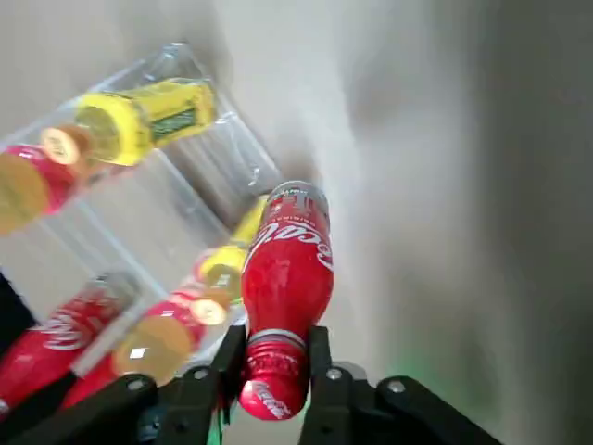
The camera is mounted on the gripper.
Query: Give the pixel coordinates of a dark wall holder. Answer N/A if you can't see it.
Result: N/A
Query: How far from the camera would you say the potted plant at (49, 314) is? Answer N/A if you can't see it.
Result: N/A
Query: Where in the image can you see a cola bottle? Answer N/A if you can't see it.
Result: (286, 286)
